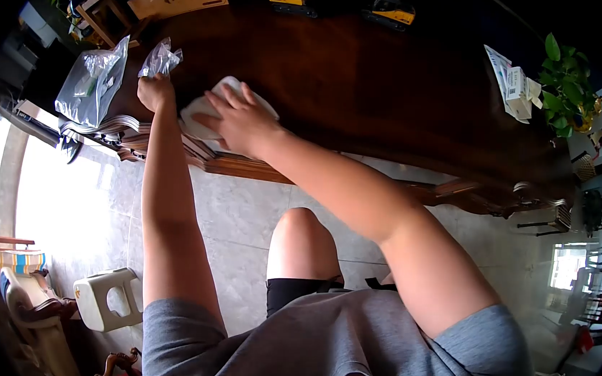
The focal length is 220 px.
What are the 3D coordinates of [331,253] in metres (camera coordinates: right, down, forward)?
(0.082, 0.179, 0.582)

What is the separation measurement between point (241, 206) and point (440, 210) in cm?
89.0

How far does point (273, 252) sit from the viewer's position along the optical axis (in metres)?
0.57

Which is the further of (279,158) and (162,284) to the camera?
(279,158)

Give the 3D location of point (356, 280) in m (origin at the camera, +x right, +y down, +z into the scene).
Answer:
(0.225, 0.377, 0.825)

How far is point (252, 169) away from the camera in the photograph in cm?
74.0

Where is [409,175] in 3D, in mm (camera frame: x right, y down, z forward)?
(415, -51, 776)

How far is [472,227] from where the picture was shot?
0.88 meters

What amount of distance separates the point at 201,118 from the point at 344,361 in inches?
16.54

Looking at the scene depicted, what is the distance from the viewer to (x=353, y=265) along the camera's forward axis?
83.2 cm

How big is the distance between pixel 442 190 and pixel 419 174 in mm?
133

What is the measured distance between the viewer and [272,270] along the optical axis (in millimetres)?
558

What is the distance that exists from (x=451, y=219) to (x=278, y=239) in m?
0.85

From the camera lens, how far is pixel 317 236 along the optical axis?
572mm

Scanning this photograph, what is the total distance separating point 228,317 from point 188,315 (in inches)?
30.56

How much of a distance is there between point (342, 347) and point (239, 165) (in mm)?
652

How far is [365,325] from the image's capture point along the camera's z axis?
225mm

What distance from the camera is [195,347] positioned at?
0.496 ft

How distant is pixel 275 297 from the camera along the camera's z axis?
0.54 m
